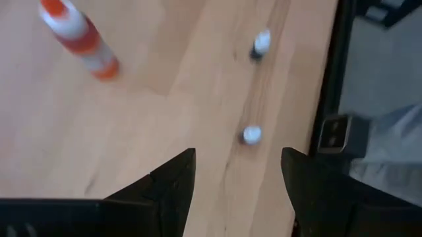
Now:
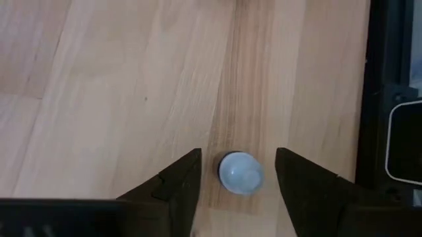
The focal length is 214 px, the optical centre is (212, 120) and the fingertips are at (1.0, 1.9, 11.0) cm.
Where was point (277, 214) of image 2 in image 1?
[266, 157]
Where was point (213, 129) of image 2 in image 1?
[242, 115]
